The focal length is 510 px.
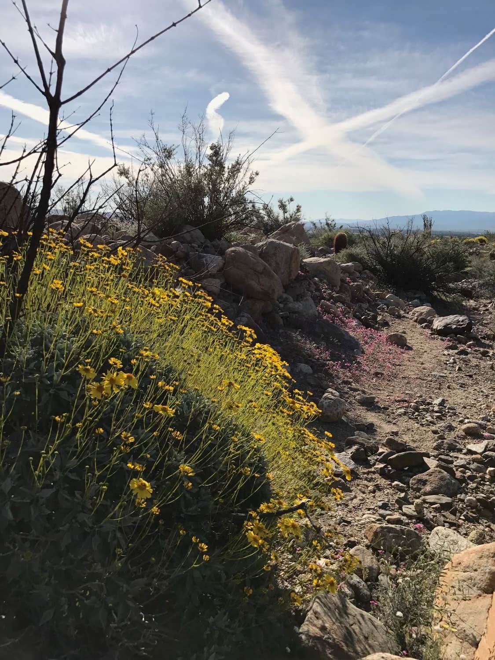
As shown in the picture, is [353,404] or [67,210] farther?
[67,210]

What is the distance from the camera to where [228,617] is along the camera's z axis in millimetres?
2342

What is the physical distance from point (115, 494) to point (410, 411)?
480 centimetres

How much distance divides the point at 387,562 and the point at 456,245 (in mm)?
13194

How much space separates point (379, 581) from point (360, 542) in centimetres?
37

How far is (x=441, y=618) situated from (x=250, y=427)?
1.49 meters

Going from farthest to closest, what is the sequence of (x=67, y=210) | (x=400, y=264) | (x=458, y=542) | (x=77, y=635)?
(x=400, y=264)
(x=67, y=210)
(x=458, y=542)
(x=77, y=635)

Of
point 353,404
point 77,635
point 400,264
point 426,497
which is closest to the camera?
point 77,635

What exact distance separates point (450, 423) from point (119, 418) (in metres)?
4.54

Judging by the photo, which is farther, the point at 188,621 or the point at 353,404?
the point at 353,404

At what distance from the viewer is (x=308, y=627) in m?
2.43

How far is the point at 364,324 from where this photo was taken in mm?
9602

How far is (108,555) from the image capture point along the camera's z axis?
218 centimetres

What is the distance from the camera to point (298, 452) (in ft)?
11.1

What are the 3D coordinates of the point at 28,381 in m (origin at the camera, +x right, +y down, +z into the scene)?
(-1.04, 0.24, 2.42)

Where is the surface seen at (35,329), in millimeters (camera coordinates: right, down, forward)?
(-1131, -1, 2721)

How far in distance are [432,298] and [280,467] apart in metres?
10.3

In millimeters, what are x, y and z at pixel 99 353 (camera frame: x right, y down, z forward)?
(-869, 141, 2994)

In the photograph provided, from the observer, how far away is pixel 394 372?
7.70 metres

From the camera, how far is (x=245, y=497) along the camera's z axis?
2959 millimetres

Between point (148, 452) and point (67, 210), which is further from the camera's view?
point (67, 210)

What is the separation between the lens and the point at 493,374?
7.81 metres

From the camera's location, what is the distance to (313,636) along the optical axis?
2385 millimetres
